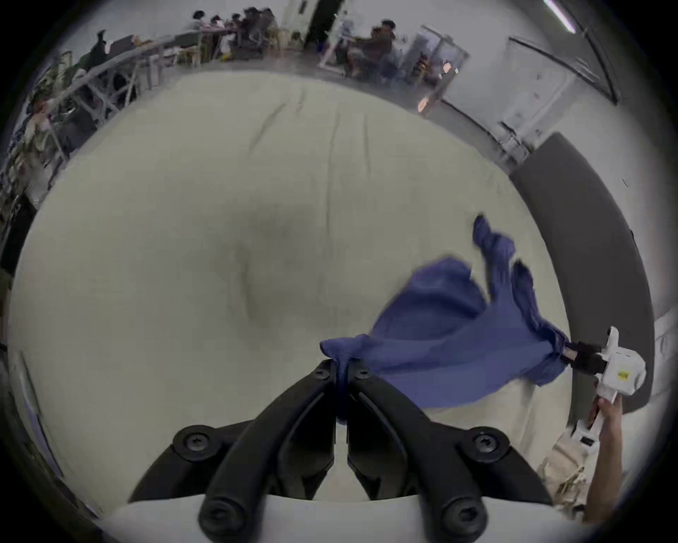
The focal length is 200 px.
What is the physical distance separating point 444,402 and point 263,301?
276mm

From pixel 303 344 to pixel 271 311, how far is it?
0.049 meters

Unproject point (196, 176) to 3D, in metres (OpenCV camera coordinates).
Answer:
(-0.227, -0.151, 0.244)

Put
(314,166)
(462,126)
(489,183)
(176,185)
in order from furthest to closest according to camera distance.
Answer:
(462,126)
(489,183)
(314,166)
(176,185)

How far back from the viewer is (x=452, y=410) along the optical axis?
0.757ft

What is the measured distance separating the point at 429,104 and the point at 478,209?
508.2 centimetres

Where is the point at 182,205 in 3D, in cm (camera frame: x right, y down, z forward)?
(-22.4, -9.5, 22.0)

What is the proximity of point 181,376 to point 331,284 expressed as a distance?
20.3 cm

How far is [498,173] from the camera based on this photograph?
0.792 m

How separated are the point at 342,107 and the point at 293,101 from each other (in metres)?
0.152

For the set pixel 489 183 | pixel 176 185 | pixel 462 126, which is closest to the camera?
pixel 176 185

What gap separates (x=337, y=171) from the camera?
13.04 inches

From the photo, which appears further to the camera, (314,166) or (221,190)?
(314,166)

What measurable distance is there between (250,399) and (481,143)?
574.5 centimetres

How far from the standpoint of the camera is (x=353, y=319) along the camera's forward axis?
23.2 centimetres

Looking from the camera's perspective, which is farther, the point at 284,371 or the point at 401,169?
the point at 401,169

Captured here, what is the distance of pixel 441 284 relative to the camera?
28.1 cm

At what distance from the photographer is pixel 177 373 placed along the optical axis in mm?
148

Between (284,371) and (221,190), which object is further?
(221,190)

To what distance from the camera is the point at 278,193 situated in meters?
0.273

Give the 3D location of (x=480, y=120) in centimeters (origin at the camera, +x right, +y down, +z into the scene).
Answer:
(494.2, -532.7, 454.3)

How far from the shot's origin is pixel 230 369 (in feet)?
0.558

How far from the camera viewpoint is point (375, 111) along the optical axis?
0.546 m
